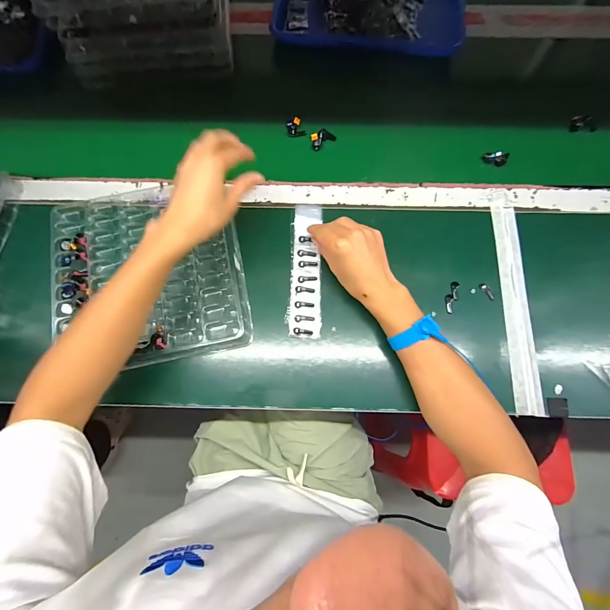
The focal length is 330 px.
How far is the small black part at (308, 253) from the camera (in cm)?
48.0
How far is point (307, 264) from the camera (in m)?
0.474
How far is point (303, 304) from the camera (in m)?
0.456
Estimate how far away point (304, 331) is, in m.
0.445
